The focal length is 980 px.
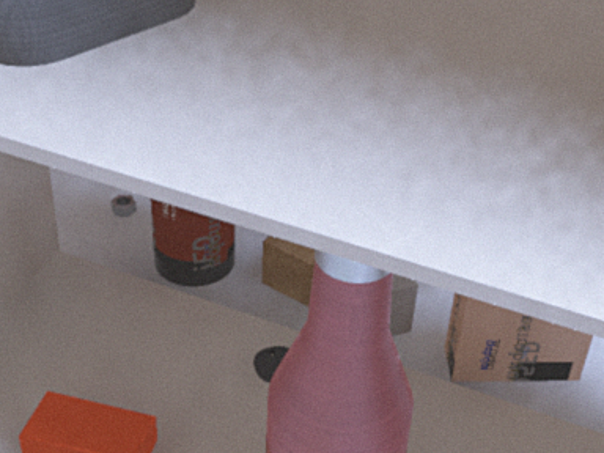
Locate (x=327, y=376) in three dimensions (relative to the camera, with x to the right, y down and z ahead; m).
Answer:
(0.010, 0.057, 0.371)

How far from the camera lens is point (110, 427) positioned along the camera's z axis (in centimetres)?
53.4

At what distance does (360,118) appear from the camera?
318mm

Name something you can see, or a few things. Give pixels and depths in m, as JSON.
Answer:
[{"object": "bottle", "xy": [337, 428], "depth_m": 0.377}, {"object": "block", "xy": [88, 438], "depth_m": 0.528}]

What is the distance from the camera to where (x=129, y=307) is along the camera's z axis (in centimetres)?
63.8

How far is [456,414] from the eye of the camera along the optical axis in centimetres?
57.9

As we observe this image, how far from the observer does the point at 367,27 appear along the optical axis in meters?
0.368

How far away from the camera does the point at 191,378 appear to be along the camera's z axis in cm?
59.3

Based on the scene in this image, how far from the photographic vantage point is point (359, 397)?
1.225 feet

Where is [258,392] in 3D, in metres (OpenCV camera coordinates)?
(-0.026, 0.098, 0.586)

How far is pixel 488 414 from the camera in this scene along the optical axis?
58.0 centimetres
